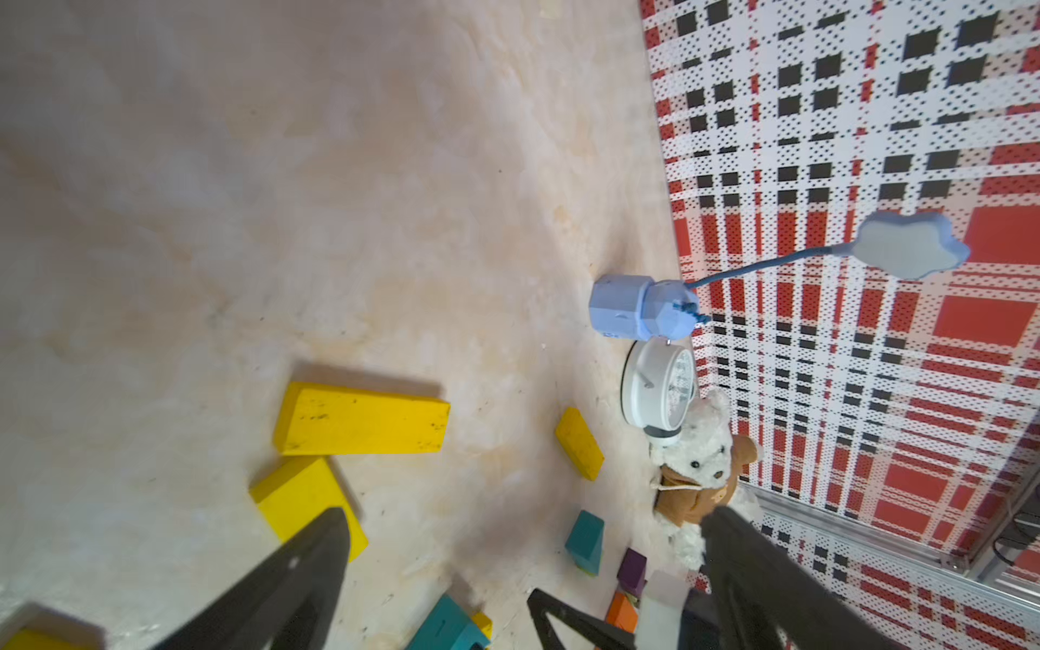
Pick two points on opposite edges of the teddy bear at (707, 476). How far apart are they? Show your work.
Real span ~ 19.6 cm
Opposite edges: (654, 508), (757, 447)
Span in pixels = sqrt((757 - 654)**2 + (508 - 447)**2) = 120 px
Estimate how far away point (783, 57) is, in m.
0.396
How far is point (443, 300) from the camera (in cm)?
23.8
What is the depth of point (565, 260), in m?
0.336
